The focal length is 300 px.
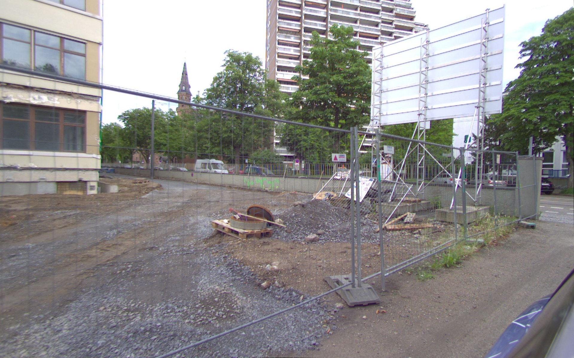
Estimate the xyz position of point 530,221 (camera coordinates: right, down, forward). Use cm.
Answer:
(727, 130, 873)

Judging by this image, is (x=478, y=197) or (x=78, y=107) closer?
(x=478, y=197)

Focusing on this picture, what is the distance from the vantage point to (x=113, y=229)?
707cm

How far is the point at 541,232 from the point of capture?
732 cm

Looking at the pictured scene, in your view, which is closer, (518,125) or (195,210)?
(195,210)

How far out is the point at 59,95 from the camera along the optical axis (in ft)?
58.0

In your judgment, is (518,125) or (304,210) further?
(518,125)

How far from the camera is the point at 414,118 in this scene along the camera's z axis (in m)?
12.1

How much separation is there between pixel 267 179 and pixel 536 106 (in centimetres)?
2185

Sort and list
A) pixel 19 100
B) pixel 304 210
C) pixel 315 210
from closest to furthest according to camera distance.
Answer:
pixel 304 210 → pixel 315 210 → pixel 19 100

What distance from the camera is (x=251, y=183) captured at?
2147cm

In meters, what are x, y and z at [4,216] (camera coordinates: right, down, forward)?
(-7.58, 1.07, 8.05)

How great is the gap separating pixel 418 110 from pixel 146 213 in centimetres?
1085

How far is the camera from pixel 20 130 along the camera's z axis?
25.5 meters

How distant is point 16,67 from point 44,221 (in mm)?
8280

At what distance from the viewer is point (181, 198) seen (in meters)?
14.3

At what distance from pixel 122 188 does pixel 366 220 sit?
1764 centimetres

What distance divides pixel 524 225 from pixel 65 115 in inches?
950

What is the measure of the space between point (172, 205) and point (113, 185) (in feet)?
34.4

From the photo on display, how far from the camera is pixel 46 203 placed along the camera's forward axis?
10.9 m

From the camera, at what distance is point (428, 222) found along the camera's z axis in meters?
8.05

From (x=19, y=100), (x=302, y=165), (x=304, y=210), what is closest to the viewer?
(x=304, y=210)

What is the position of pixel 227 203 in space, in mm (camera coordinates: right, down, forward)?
(-2373, 1140, 12621)
